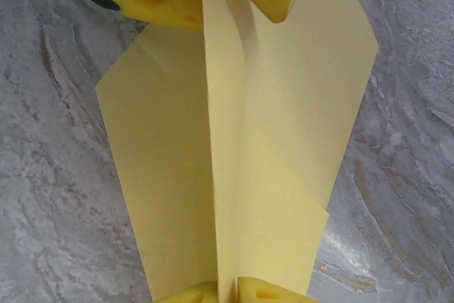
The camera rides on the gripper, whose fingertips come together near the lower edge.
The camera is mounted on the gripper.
To center the paper at 261,131 on the tool axis, the gripper moves 1.3 cm right and 2.7 cm up.
Looking through the camera, the paper at 261,131 is about 13.5 cm away.
